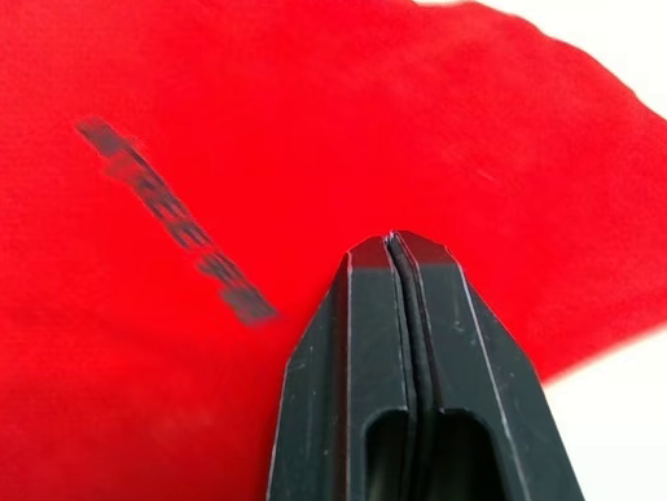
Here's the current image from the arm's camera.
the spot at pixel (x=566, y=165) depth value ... 11.0 centimeters
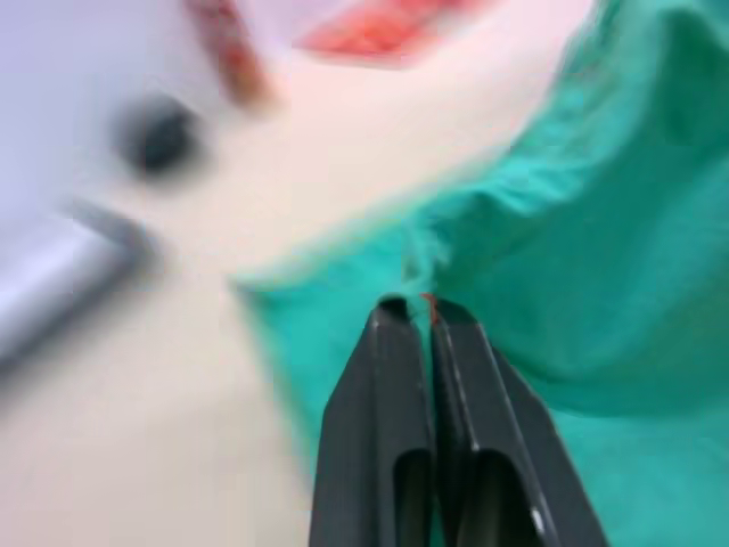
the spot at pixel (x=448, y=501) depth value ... 6.4 centimeters
